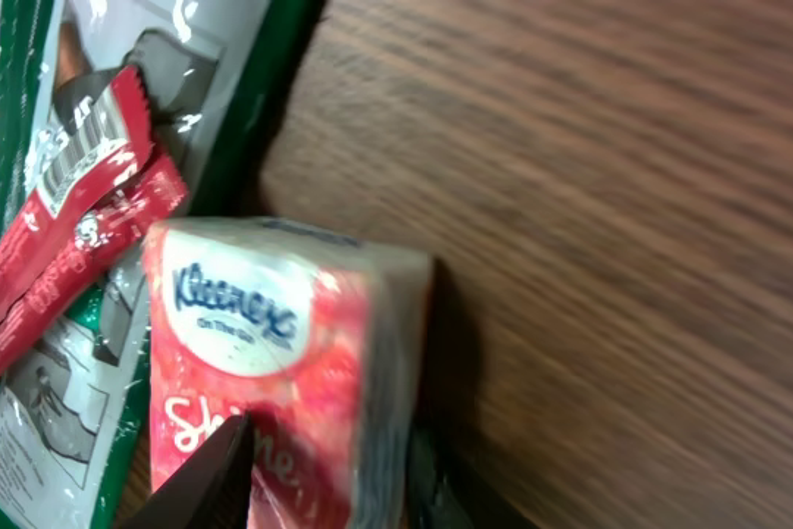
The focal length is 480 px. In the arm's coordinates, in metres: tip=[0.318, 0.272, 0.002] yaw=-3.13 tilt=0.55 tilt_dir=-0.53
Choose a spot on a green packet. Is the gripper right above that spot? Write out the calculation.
Green packet: at (25, 468)
Going straight down, the gripper lands at: (327, 438)
Offset right in the image ~ -0.120 m
Offset up in the image ~ -0.047 m
Image right, in the arm's axes = (cos(yaw), sin(yaw)) = (cos(-3.13), sin(-3.13)) = (-1.000, -0.012)
Image up, in the arm's axes = (-sin(yaw), cos(yaw)) = (0.012, -1.000)
Move = offset right * image right + offset up * image up = -0.120 * (-1.000, -0.012) + (-0.047) * (0.012, -1.000) = (0.119, 0.048) m
Goal = tip + move = (0.318, 0.272) + (0.119, 0.048) = (0.437, 0.320) m
Length of the move = sqrt(0.119**2 + 0.048**2) = 0.128 m
Lined up (within 0.02 m)? 0.128 >= 0.02, so no
